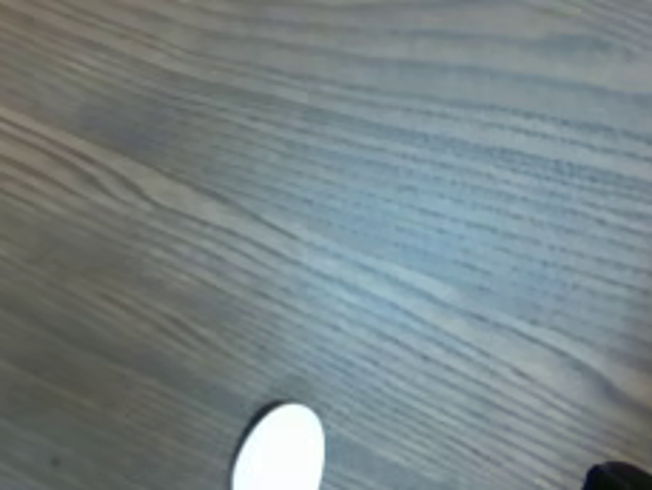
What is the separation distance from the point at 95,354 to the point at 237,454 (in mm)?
70

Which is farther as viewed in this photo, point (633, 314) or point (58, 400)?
point (633, 314)

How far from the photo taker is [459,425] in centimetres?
39.1

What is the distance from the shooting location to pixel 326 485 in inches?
15.11

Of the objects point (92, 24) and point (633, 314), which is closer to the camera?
point (92, 24)

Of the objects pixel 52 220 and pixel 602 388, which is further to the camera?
pixel 602 388

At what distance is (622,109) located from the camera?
40.3 centimetres

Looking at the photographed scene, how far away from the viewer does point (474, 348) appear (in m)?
0.393

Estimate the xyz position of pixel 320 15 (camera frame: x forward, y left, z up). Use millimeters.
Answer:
(388, 3, 96)

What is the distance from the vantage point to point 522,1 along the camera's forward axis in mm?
399

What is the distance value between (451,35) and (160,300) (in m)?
0.162

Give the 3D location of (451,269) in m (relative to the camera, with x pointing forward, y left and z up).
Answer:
(0.392, -0.048, -0.009)

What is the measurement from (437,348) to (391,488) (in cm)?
5.8

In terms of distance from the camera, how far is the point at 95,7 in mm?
375

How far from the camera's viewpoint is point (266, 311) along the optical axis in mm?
382

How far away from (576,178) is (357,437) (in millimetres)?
136

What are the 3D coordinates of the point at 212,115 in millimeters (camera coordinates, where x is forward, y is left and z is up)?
(381, 47, 54)

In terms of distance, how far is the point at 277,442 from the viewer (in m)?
0.375

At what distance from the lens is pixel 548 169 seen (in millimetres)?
398

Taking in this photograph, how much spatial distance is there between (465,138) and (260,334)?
0.379 feet
